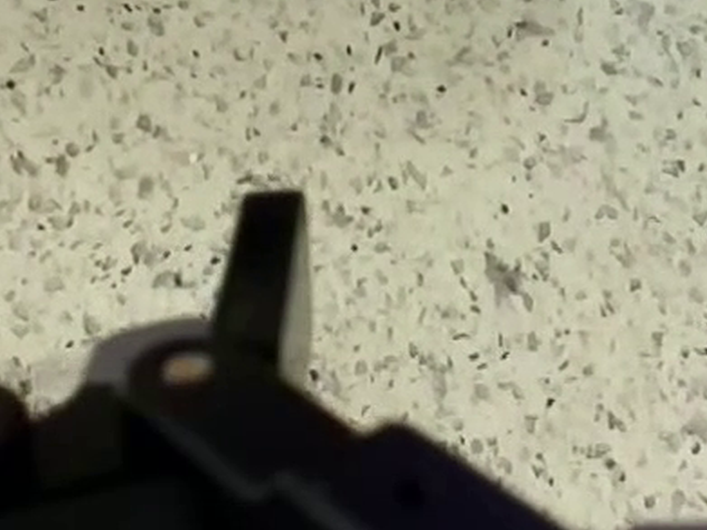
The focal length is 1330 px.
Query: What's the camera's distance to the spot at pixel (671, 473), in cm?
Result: 34.1 cm
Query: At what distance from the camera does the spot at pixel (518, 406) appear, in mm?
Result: 339 mm
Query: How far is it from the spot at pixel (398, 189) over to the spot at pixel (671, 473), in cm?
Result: 10.0 cm
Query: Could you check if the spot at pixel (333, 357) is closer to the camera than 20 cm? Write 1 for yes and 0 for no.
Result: 0
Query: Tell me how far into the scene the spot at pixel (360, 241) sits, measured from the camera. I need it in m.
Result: 0.337 m
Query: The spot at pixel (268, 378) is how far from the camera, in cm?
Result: 11.7 cm
